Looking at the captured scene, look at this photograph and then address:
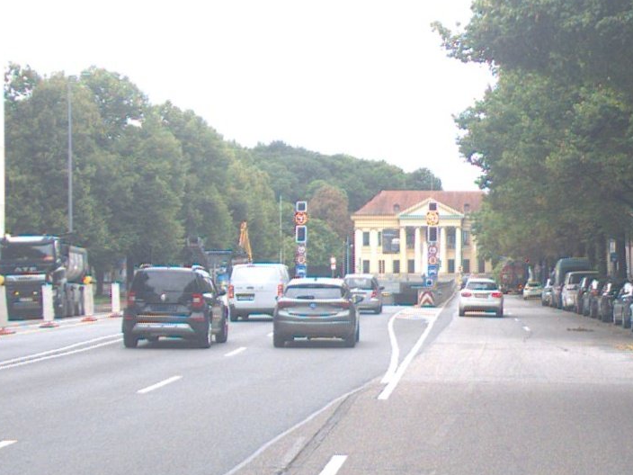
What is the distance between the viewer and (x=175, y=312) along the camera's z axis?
98.4ft

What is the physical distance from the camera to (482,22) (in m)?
17.6

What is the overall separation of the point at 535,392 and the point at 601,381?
254 cm

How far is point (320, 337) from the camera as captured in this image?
103ft

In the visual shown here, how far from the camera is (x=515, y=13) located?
55.0 feet

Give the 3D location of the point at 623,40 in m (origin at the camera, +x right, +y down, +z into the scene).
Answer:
(3.57, -2.20, 16.72)

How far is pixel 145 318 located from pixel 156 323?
237 millimetres

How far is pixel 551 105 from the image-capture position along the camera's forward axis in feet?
131

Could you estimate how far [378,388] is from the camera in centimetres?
2052

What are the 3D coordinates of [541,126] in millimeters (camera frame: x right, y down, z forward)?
(6056, -2878, 38954)

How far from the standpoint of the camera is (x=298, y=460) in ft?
40.4

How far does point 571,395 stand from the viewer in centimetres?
1908

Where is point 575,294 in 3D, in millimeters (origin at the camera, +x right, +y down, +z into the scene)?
(12754, 2661, 70705)

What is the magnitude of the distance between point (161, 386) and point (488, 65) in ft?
21.0

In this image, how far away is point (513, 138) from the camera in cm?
4093

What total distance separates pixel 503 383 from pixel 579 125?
17.3 metres
